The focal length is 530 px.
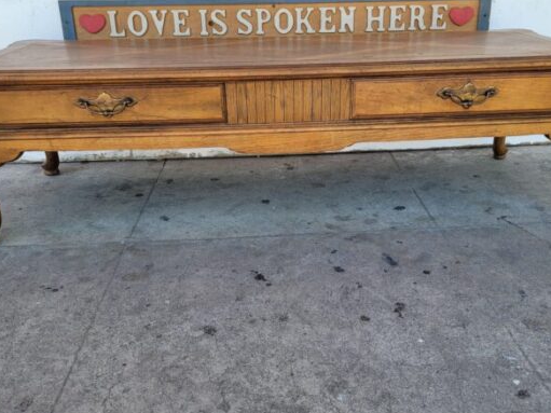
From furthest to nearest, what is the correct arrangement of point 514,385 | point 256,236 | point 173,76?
1. point 256,236
2. point 173,76
3. point 514,385

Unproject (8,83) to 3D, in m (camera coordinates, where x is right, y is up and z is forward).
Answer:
(-0.98, 0.45, 1.94)

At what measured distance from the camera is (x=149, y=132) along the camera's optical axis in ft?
6.69

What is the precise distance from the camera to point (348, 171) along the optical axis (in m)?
3.02

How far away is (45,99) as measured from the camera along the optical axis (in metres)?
1.99

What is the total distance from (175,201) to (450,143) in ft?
5.75

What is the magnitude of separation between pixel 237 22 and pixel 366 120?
1.25 m

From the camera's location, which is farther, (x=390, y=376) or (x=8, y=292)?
(x=8, y=292)

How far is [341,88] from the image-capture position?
2014 millimetres

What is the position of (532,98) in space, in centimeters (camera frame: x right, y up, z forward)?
(102, 43, 208)

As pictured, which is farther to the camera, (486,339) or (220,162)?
(220,162)

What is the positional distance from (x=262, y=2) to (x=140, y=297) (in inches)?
72.1

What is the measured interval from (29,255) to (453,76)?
185 centimetres

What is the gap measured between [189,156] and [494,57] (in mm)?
1900

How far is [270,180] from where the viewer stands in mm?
2934

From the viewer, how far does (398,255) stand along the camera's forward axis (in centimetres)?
212

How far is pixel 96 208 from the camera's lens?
262 centimetres

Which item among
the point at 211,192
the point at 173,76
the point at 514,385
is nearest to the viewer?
the point at 514,385

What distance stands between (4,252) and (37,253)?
0.46ft

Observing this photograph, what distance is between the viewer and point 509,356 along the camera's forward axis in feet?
5.08

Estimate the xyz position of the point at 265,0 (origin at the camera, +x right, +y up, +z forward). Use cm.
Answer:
(-5, 115, 293)

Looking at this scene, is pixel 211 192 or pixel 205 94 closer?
pixel 205 94

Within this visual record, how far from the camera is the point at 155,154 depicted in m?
3.28
